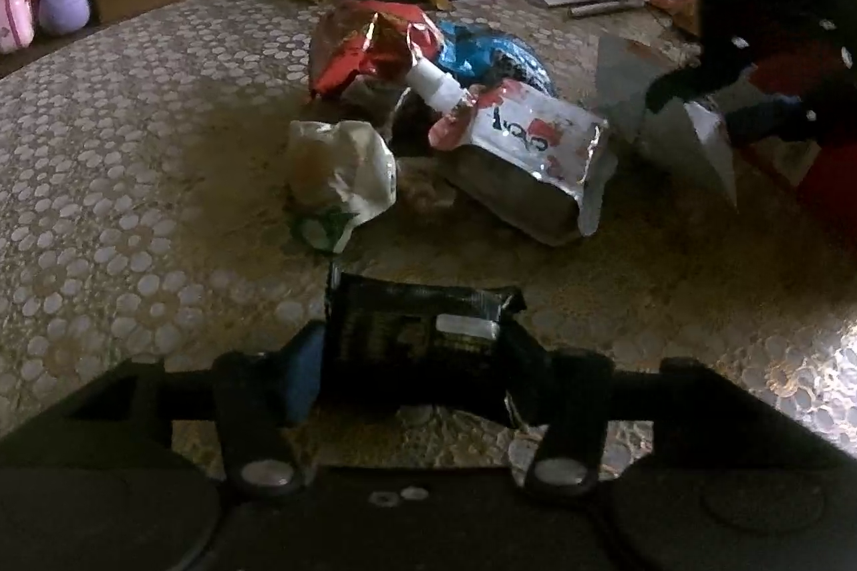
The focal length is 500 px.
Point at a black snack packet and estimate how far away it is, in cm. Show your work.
Position in the image: (399, 342)
Opposite edges: (412, 405), (427, 286)
Size in the image = sqrt((427 - 412)^2 + (405 - 286)^2) = 120 px
True size ≈ 3.5 cm
Depth = focal length * true size / size in the image = 500 * 3.5 / 120 = 14.6 cm
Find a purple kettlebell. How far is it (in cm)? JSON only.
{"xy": [65, 13], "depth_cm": 107.4}
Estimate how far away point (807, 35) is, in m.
0.123
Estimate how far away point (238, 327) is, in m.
0.177
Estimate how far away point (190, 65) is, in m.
0.323
